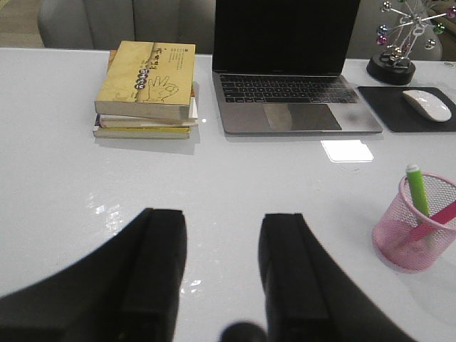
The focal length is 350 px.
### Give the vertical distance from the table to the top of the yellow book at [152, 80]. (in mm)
Its top is 69mm up.

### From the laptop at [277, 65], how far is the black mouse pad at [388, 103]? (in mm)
Estimated: 251mm.

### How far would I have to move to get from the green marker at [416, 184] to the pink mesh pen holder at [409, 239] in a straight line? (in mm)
Looks like 67mm.

